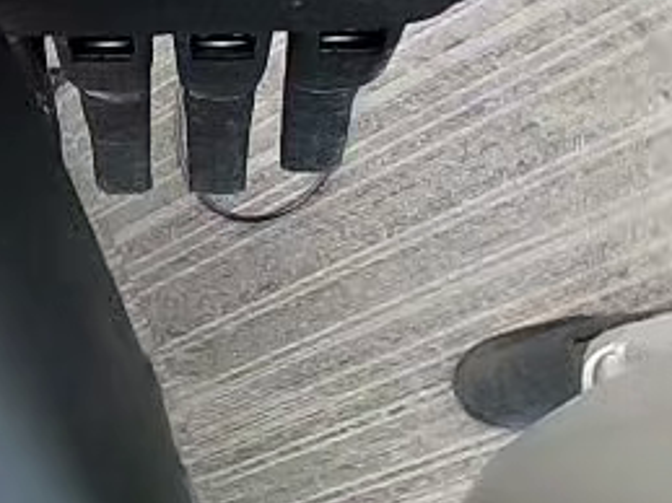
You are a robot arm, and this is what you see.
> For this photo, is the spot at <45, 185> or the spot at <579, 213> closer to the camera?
spot at <45, 185>
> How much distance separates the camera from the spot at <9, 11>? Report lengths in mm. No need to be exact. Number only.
79
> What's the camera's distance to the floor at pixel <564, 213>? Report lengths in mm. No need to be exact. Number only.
648
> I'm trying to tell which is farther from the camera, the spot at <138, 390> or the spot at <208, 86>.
spot at <208, 86>
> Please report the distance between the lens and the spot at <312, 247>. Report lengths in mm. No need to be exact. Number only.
695
